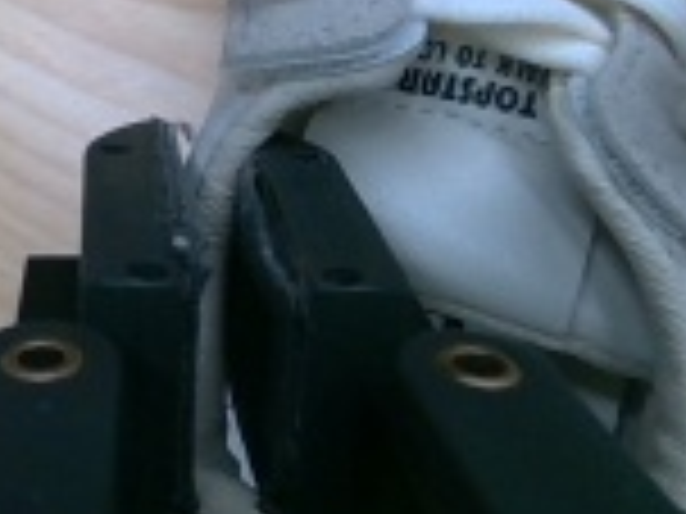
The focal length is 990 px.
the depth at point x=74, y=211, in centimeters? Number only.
17.2
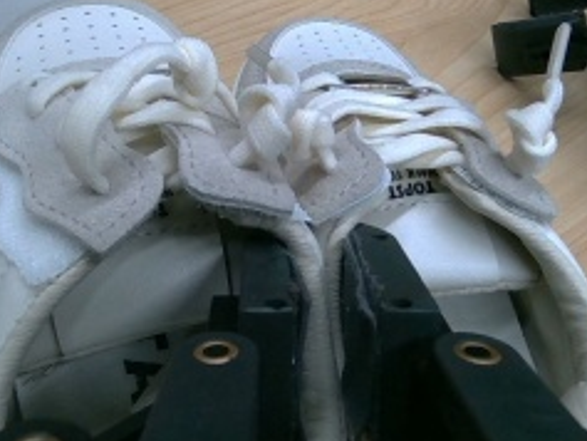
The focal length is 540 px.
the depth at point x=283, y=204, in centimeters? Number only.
9.3
